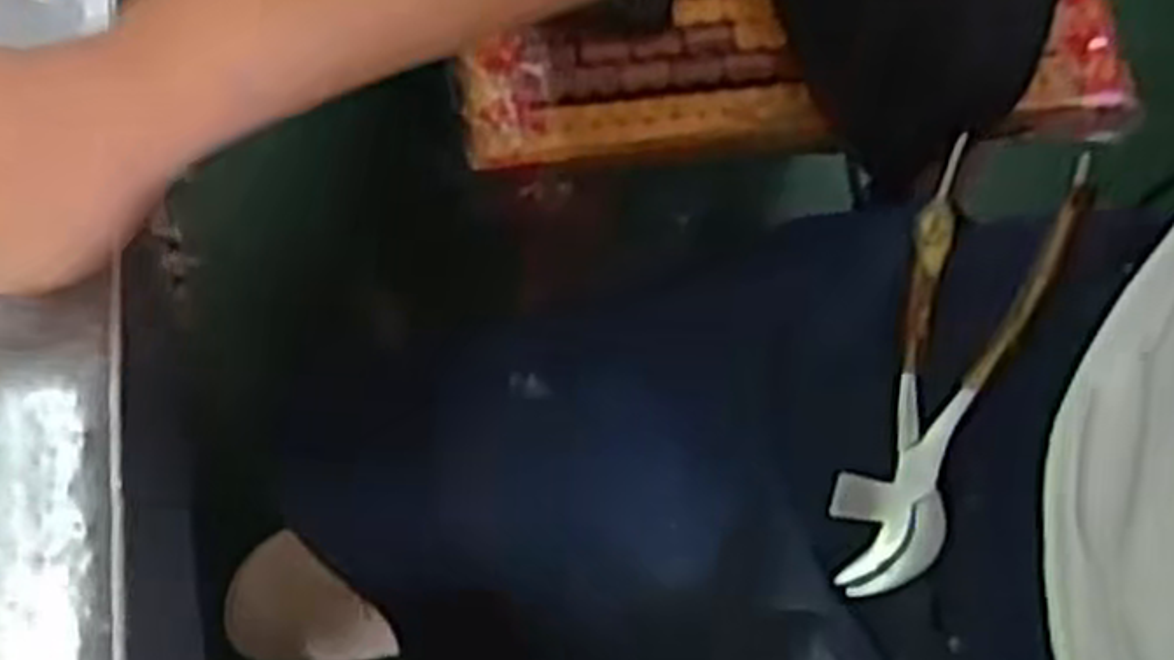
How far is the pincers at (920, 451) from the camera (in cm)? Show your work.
Endpoints: (1085, 151), (899, 589)
True span ≈ 19.6 cm
Apparent span = √((1085 - 899)² + (589 - 151)²) = 476 px
Focal length ≈ 1360 px
Depth = focal length · true span / apparent span = 1360 · 19.6 / 476 = 56.0 cm
